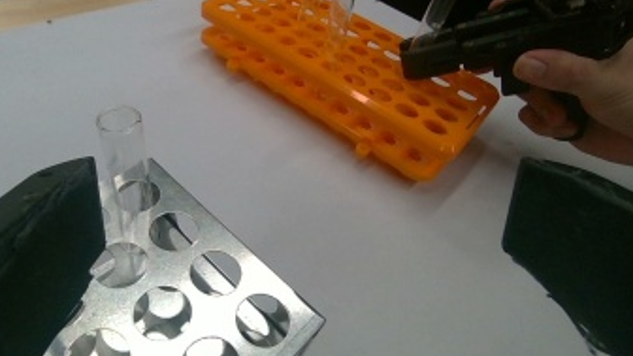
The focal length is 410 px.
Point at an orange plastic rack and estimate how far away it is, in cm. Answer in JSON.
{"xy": [407, 121], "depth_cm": 28.1}
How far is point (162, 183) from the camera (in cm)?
17.6
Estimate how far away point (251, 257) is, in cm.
15.6
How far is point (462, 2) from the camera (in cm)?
101.8
